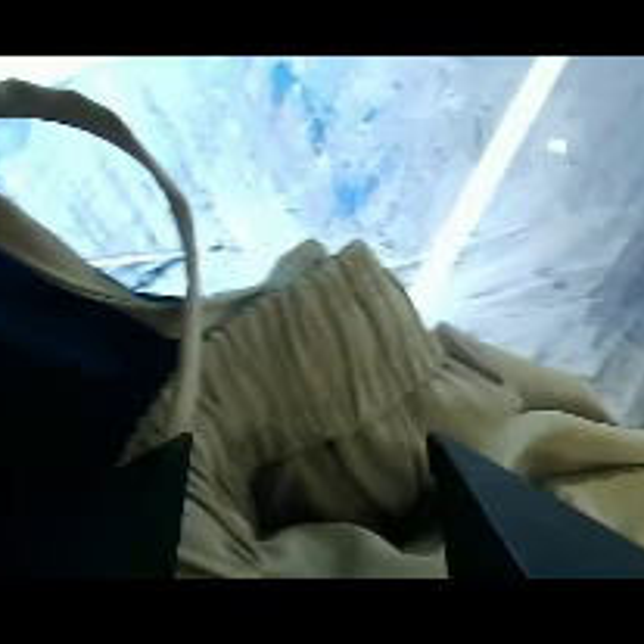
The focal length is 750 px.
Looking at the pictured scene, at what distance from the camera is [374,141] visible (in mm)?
316

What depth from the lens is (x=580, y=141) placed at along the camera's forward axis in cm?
38.8

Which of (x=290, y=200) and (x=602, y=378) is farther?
(x=602, y=378)

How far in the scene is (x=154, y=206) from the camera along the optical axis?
0.903 ft

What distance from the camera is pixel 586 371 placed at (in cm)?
47.5

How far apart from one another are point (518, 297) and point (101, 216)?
23.2cm

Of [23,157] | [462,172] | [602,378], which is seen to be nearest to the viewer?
[23,157]

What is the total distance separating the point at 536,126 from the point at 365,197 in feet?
0.339

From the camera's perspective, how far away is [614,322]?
18.34 inches

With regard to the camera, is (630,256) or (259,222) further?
(630,256)

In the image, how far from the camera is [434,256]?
0.360 metres

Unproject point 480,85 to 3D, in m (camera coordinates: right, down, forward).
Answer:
(0.070, -0.105, 0.335)

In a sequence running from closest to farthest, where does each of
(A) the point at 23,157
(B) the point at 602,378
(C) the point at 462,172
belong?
(A) the point at 23,157, (C) the point at 462,172, (B) the point at 602,378

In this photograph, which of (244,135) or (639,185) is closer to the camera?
(244,135)

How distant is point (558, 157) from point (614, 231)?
7.6cm

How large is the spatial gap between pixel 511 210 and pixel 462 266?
38 millimetres

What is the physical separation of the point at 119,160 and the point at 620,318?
334 mm

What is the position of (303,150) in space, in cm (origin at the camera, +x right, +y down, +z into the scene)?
(-0.7, -6.8, 29.9)

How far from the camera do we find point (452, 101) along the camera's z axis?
32.9 cm

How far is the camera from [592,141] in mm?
394

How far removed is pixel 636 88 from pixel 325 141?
0.196 meters

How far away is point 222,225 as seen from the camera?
28.9 centimetres

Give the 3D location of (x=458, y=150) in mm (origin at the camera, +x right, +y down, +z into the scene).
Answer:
(62, -78, 343)
